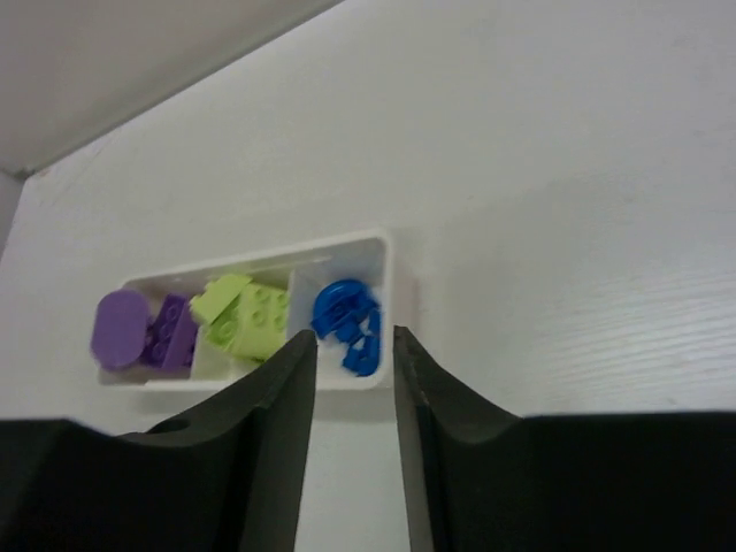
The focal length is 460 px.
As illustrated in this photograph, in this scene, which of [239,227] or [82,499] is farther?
[239,227]

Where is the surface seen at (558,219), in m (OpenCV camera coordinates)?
(0.123, -0.039, 0.296)

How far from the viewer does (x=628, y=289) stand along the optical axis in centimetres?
26.2

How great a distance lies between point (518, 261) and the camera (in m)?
0.299

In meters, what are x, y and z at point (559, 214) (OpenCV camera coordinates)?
(0.124, -0.042, 0.296)

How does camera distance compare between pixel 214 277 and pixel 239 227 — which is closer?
pixel 214 277

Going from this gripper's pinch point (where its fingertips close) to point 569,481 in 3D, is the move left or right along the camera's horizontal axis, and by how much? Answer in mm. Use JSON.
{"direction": "right", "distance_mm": 19}

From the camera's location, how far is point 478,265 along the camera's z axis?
0.310 m

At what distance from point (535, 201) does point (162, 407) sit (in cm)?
35.7

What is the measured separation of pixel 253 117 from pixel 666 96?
381 mm

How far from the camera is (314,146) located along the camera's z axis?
42.9 centimetres

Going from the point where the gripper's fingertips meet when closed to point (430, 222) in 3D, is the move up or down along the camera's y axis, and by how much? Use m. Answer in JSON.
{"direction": "up", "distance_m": 0.062}

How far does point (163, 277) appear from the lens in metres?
0.377

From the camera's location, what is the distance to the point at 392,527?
0.915ft

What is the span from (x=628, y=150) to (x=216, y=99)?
1.476 feet

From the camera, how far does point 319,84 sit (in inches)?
18.03

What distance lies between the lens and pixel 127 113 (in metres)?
0.635

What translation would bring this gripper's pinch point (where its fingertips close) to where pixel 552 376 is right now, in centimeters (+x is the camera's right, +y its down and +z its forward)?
(11.2, 3.8, 11.6)

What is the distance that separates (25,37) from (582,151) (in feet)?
2.047

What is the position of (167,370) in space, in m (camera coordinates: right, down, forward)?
(-0.163, 0.073, 0.362)

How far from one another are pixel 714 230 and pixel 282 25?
19.06 inches

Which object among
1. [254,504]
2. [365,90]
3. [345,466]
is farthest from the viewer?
[365,90]

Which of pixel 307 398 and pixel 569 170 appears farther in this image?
pixel 569 170

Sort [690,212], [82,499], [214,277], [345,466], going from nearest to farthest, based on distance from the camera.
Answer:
[82,499], [690,212], [345,466], [214,277]

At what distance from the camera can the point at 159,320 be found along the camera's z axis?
0.381 metres

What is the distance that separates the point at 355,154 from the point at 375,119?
0.038 meters

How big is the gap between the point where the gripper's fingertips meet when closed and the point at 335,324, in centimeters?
17.4
